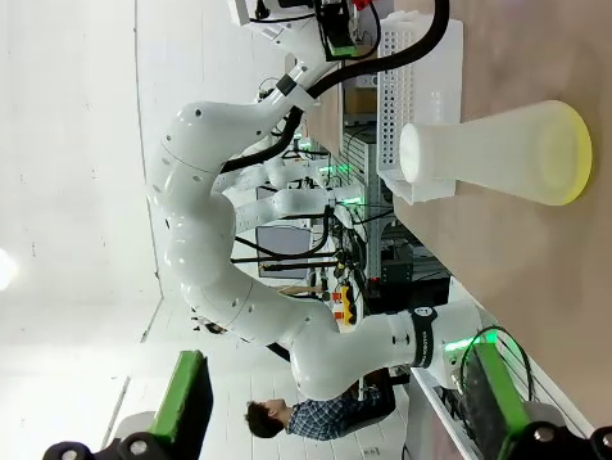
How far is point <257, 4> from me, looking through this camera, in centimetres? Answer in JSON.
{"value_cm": 50.6}
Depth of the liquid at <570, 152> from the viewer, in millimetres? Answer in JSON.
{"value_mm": 399}
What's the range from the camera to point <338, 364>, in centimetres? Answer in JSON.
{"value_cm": 81.8}
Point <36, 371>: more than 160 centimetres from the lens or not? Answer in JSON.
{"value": true}
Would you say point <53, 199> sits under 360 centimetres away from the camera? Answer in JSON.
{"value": false}
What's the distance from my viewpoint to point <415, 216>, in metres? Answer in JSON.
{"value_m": 0.896}
